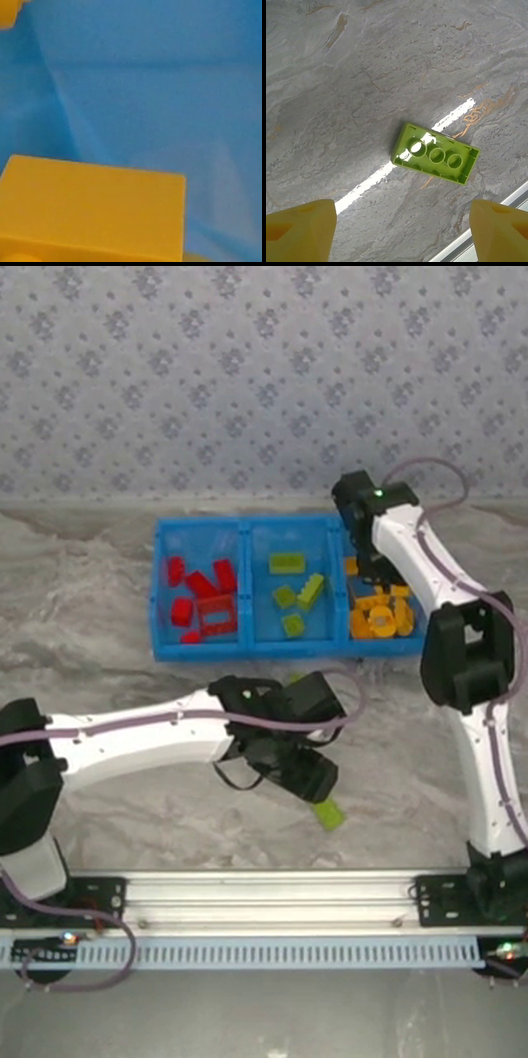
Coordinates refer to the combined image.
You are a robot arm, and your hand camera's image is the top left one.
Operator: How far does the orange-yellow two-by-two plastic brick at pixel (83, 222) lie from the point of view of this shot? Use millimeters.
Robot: 76
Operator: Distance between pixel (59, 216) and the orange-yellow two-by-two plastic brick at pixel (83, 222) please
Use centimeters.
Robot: 0.4
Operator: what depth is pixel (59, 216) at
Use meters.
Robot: 0.076
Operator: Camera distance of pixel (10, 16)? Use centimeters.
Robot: 13.3
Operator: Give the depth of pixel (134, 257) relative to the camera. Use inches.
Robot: 2.9
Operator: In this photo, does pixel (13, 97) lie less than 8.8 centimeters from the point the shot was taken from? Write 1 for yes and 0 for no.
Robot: 0
